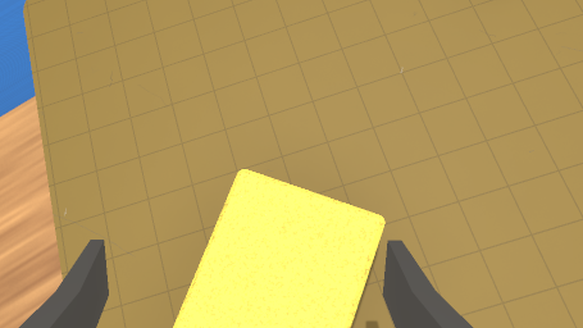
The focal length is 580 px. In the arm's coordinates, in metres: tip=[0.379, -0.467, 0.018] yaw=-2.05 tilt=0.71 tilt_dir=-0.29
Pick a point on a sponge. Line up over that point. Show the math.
Sponge: at (268, 315)
Going straight down, the gripper lands at: (263, 285)
Offset right in the image ≈ 0.002 m
Offset up in the image ≈ -0.010 m
Image right, in the arm's axes = (cos(yaw), sin(yaw)) = (cos(-2.05), sin(-2.05)) = (-0.461, -0.887)
Image up, in the arm's axes = (-sin(yaw), cos(yaw)) = (0.887, -0.461)
Move = offset right × image right + offset up × image up = 0.002 × (-0.461, -0.887) + (-0.010) × (0.887, -0.461) = (-0.010, 0.003) m
Goal = tip + move = (0.379, -0.467) + (-0.010, 0.003) = (0.369, -0.464) m
Distance to move = √((-0.010)² + 0.003²) = 0.010 m
Lined up already (within 0.02 m)? 0.010 < 0.02, so yes
